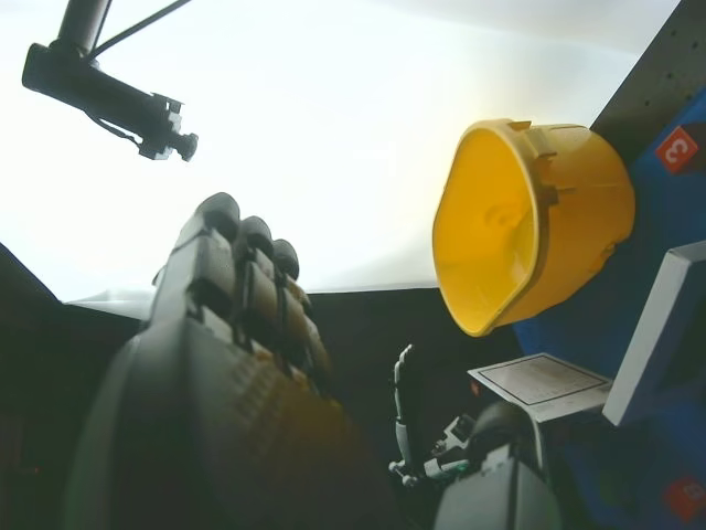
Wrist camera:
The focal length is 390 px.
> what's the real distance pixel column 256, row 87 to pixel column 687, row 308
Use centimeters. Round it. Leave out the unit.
45
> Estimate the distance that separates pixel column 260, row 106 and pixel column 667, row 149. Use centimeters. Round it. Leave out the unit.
42
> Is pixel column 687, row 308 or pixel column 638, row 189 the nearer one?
pixel column 687, row 308
